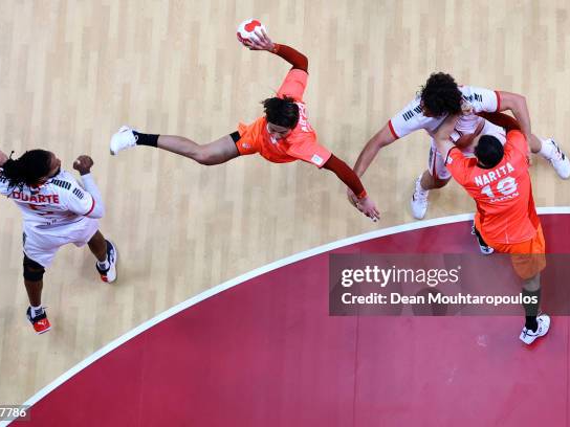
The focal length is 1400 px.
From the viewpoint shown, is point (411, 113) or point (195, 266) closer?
point (411, 113)

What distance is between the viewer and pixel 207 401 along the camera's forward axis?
1052 cm

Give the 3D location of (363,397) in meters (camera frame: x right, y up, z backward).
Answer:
(0.58, -1.37, -10.40)

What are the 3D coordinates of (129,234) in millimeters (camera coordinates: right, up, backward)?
(-1266, -175, -11355)

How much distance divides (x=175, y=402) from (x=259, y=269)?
127cm

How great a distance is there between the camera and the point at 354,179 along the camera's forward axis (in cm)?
935

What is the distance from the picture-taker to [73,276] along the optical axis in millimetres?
11257

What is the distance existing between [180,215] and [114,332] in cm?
113

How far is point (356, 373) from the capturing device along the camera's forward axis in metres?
10.5

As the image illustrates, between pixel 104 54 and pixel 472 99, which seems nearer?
pixel 472 99

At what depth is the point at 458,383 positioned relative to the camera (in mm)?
10357

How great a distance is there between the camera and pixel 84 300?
1113cm

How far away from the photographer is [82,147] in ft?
38.2

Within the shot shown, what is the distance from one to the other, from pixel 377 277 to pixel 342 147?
3.96ft

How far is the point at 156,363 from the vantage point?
10.7 metres

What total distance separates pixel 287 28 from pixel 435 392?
3.48m

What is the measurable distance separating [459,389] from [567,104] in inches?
103

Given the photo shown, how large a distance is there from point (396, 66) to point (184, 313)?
2750mm

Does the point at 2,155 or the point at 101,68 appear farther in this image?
the point at 101,68

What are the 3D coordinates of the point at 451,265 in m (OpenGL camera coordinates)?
(1.29, -0.40, -10.90)

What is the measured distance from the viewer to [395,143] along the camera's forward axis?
1145cm
